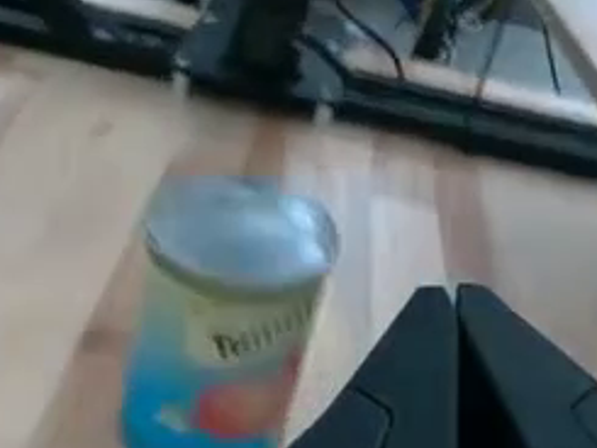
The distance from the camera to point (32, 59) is 592 mm.
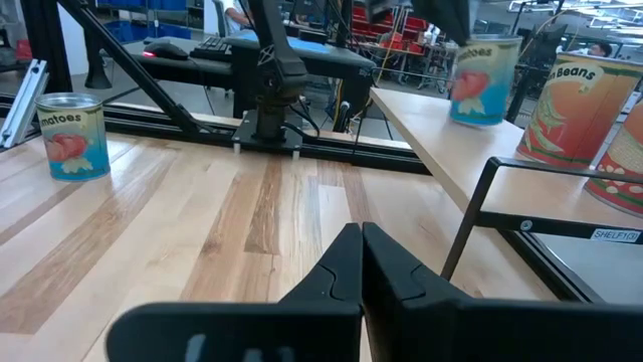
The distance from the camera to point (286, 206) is 455 mm.
